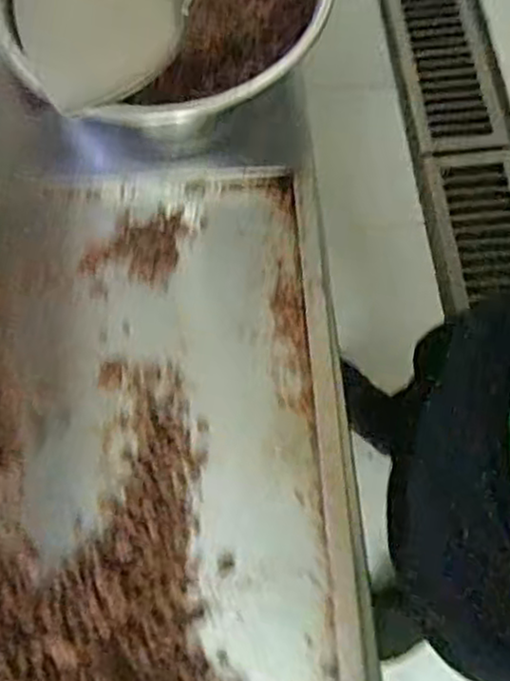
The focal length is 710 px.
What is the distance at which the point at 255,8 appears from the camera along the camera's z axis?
0.73 meters

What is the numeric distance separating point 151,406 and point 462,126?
140.7cm

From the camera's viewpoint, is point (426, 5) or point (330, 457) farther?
point (426, 5)

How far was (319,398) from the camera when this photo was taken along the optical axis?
0.67 metres

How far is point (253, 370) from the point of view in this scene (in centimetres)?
67.0

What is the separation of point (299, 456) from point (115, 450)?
6.48 inches

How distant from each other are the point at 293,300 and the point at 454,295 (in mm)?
1064

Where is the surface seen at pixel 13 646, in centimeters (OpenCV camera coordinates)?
(-19.2, 23.9, 58.6)

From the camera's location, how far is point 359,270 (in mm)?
1652

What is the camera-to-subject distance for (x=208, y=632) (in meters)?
0.61

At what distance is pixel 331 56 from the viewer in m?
1.67

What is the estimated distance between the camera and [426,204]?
169.9cm

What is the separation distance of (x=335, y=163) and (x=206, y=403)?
113.5 centimetres

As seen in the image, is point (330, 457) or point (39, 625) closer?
point (39, 625)

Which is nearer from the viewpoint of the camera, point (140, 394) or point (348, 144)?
point (140, 394)

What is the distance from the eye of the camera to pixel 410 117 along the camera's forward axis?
5.721 ft

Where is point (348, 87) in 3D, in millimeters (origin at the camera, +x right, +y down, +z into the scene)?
(227, -615, 1693)

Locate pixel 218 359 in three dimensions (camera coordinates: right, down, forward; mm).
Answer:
(-34, 16, 672)

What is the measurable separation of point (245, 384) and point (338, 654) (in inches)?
8.91

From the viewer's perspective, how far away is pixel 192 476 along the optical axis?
2.114ft

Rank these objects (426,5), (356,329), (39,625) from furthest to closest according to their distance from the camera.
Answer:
(426,5), (356,329), (39,625)

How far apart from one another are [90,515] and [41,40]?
0.40m

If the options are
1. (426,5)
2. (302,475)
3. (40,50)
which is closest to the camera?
(40,50)
